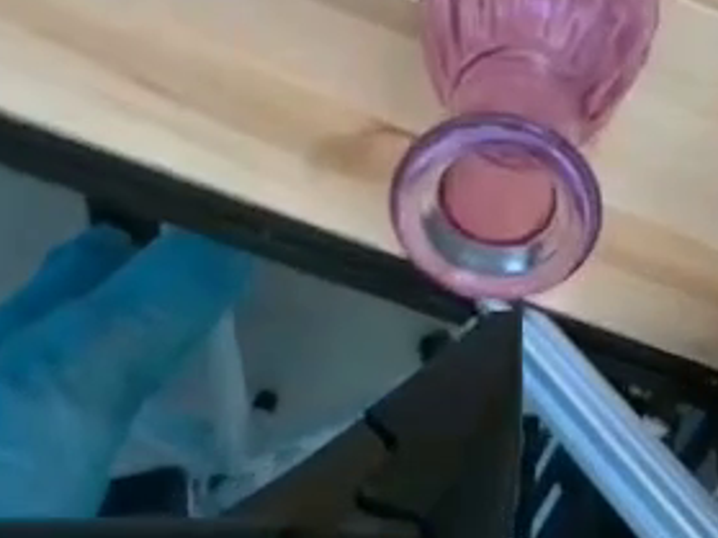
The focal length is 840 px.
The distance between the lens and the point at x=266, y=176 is 32.1 cm.
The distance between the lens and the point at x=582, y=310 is 32.0 cm.
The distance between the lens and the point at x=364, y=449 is 7.1 cm.
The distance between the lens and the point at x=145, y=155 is 32.8 cm.
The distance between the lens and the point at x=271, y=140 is 31.1 cm.
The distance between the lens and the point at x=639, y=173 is 28.0 cm.
